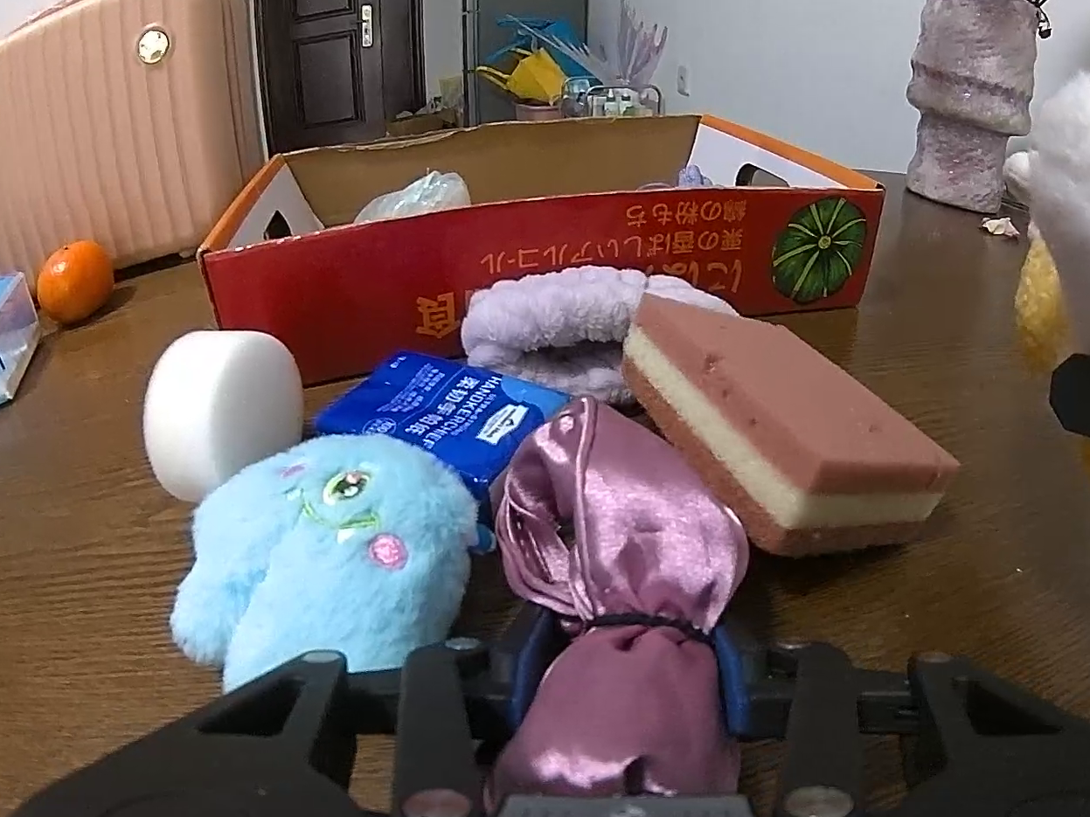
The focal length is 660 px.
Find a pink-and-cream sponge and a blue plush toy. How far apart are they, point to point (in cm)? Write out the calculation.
Pink-and-cream sponge: pixel (774, 422), depth ~ 16.1 cm
Blue plush toy: pixel (329, 555), depth ~ 14.2 cm
Gap in the image plane ~ 11.2 cm
Depth gap = 16.1 - 14.2 = 1.9 cm
Total distance = sqrt(gap in the image plane**2 + depth gap**2) = sqrt(11.2**2 + 1.9**2) = 11.4 cm
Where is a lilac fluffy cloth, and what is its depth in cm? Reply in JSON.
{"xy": [547, 328], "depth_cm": 22.6}
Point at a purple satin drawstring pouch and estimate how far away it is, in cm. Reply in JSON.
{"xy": [626, 536], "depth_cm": 13.3}
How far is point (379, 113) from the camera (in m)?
3.923
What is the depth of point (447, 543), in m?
0.155
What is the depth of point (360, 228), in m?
0.230
